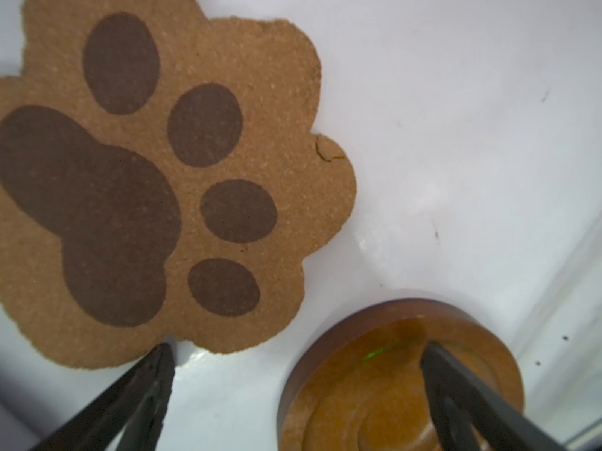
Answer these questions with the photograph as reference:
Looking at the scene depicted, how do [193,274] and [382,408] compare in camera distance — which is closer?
[193,274]

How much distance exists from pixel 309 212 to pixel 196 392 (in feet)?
0.271

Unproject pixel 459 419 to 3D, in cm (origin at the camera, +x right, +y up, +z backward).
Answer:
(5.0, -5.7, -8.3)

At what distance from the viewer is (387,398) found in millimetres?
110

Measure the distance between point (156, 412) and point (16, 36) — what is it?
0.376 feet

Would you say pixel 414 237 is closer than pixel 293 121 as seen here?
No

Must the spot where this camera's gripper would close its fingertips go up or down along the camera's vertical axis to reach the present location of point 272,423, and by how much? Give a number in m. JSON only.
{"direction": "down", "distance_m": 0.035}

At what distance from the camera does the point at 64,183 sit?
0.073 m

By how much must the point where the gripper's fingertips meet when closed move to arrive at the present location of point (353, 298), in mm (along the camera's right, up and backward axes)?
(25, 18, -8)

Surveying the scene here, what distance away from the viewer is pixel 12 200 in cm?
7.2

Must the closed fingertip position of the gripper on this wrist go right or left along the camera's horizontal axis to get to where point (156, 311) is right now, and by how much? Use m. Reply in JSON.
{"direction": "left", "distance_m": 0.047}

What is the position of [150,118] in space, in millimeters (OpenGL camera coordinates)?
(-45, 30, -73)

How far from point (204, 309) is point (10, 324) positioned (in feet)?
0.218

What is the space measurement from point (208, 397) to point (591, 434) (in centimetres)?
20.3

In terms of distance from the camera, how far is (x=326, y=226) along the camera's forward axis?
0.091m

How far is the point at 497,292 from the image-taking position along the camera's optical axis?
0.114 m

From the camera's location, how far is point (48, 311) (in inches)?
3.26

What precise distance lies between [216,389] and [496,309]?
125 mm

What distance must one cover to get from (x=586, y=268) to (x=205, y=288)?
0.540 ft

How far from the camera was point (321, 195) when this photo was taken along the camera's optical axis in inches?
3.44

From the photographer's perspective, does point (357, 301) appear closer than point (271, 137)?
No

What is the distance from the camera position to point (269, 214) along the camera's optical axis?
0.086 meters

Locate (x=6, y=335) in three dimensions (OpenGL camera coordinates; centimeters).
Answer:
(-10.3, -3.6, -8.8)

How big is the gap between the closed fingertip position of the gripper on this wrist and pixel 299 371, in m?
0.013

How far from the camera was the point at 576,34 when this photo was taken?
91 mm
